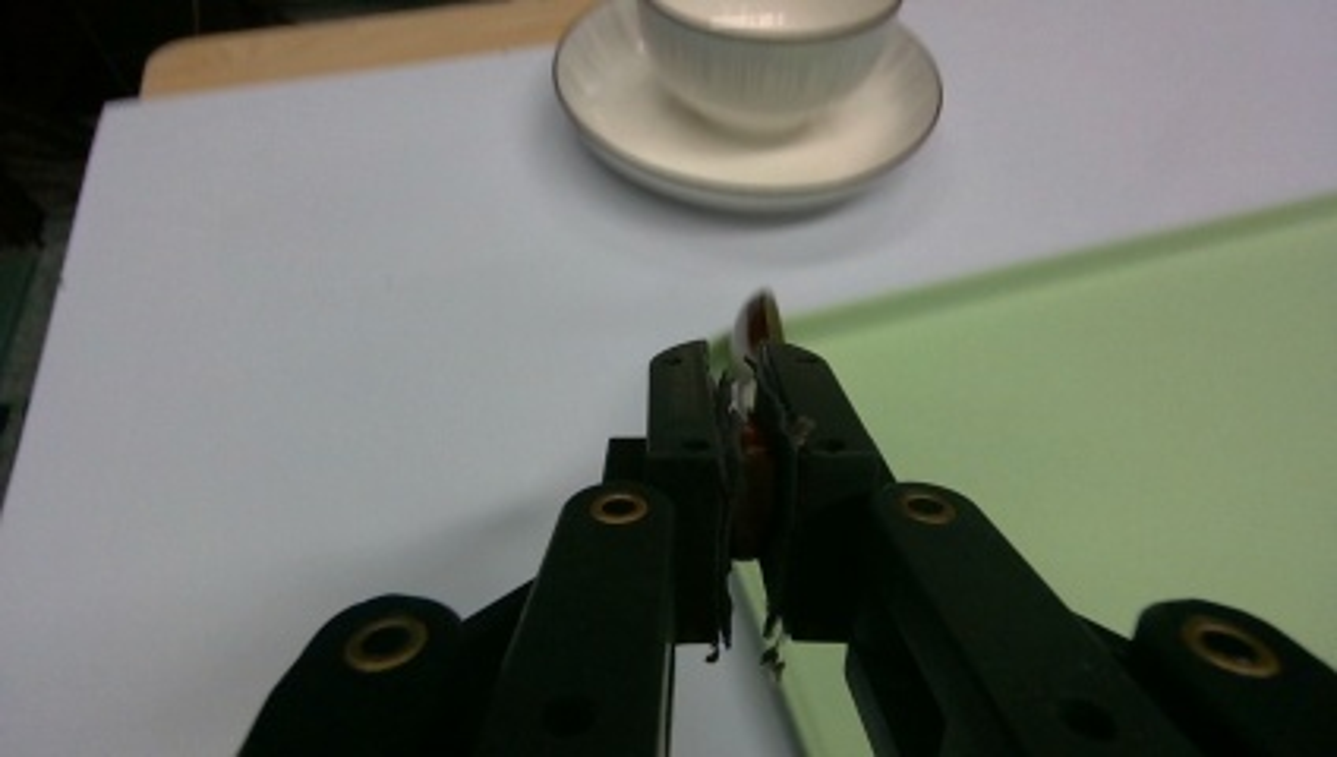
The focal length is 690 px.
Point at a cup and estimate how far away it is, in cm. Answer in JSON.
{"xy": [758, 58], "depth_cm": 26.5}
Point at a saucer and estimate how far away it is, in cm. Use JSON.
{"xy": [726, 165], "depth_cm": 31.6}
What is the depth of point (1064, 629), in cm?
5.6
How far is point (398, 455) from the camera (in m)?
0.235
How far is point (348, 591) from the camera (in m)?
0.208
